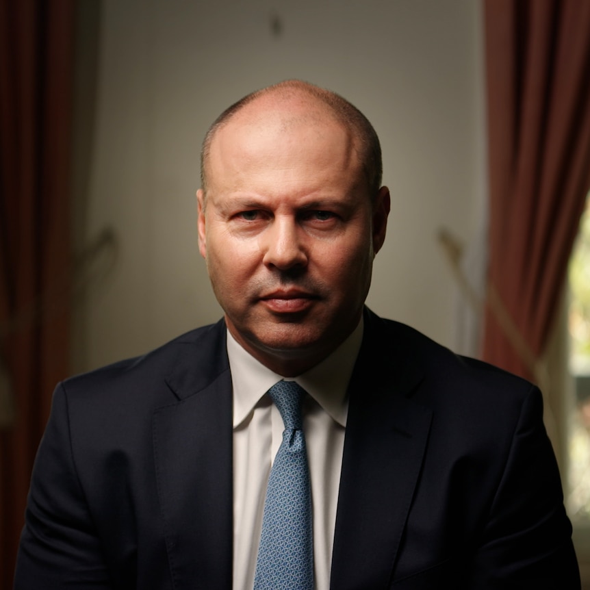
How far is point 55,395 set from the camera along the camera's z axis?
4.67 ft

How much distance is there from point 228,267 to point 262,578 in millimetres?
503

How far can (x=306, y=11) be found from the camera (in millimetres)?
2850

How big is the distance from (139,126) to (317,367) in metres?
1.77

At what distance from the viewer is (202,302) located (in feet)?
9.46

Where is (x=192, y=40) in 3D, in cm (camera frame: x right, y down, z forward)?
(-37, -92, 285)

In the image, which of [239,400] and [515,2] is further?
[515,2]

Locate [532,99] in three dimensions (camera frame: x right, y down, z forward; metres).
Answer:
(0.81, -0.67, 2.71)

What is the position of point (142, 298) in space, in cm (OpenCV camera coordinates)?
(-56, 1, 291)

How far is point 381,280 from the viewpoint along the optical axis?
2.89m

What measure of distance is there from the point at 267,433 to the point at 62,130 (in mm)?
1759

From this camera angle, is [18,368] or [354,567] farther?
[18,368]

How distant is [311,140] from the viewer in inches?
47.9

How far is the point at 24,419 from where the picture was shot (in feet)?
9.16

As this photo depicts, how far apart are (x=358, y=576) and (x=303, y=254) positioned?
1.71 ft

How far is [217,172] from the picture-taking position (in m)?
1.27

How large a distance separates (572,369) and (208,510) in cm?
205

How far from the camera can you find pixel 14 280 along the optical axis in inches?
110

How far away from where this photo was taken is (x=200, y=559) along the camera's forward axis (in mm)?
1289

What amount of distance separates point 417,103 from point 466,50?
258mm
